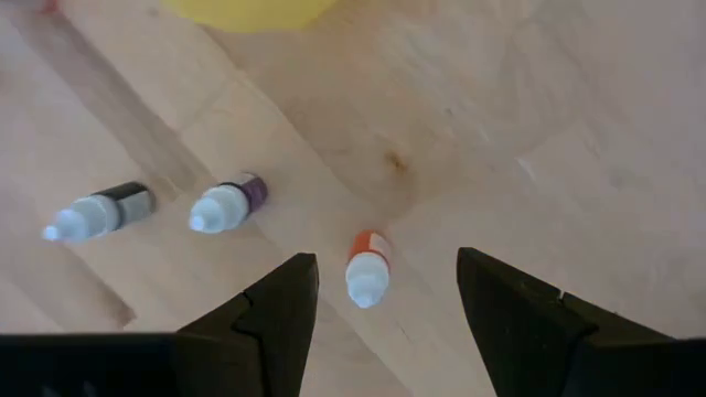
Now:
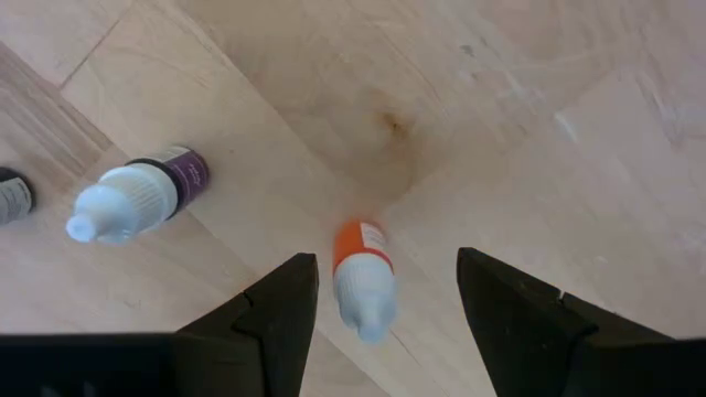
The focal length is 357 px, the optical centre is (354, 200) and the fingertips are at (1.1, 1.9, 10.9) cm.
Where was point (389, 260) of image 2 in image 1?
[387, 260]
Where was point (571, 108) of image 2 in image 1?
[531, 156]
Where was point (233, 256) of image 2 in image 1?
[280, 253]
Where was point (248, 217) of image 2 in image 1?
[292, 225]
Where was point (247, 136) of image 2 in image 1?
[295, 168]
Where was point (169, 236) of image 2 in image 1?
[238, 236]
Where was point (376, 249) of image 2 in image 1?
[379, 250]
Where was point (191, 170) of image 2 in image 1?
[257, 190]
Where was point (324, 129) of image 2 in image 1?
[348, 164]
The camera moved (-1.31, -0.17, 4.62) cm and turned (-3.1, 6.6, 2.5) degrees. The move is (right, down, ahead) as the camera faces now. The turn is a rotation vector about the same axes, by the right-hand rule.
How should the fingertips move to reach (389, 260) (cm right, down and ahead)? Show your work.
Match in image 1: (387, 260)
Lens distortion: small
With the camera's turn undone = (387, 260) rotated by (3.1, -6.6, -2.5) degrees = (348, 239)
Shift in x = 348 - 389 = -41 px
Pixels from centre = 348 - 354 = -6 px
Depth = (focal length × move right - pixels from centre × move ahead) / shift = (357 × (-1.31) - (-6) × 4.62) / (-41) = (-467.67 - (-27.72)) / (-41) = -439.95 / (-41) = 10.7 cm
Right of the camera = (x - centre x) × depth / focal length = (389 - 354) × 10.7 / 357 = 1.0 cm
Down from the camera = (y - centre y) × depth / focal length = (260 - 200) × 10.7 / 357 = 1.8 cm
From the fingertips = (right, down, depth) - fingertips = (1.0, 1.8, 10.7) - (1.1, 1.9, 10.9) = (-0.1, -0.1, -0.2) cm
Between the fingers? yes
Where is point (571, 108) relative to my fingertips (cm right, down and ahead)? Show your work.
Match in image 1: (531, 156)
Lens distortion: small
With the camera's turn undone = (531, 156) rotated by (3.1, -6.6, -2.5) degrees = (481, 132)
Shift in x = 481 - 571 = -90 px
Pixels from centre = 481 - 354 = 127 px
Depth = (focal length × move right - pixels from centre × move ahead) / shift = (357 × (-1.31) - 127 × 4.62) / (-90) = (-467.67 - 586.74) / (-90) = -1054.41 / (-90) = 11.7 cm
Right of the camera = (x - centre x) × depth / focal length = (571 - 354) × 11.7 / 357 = 7.1 cm
Down from the camera = (y - centre y) × depth / focal length = (108 - 200) × 11.7 / 357 = -3.0 cm
From the fingertips = (right, down, depth) - fingertips = (7.1, -3.0, 11.7) - (1.1, 1.9, 10.9) = (6.0, -4.9, 0.8) cm
Between the fingers? no
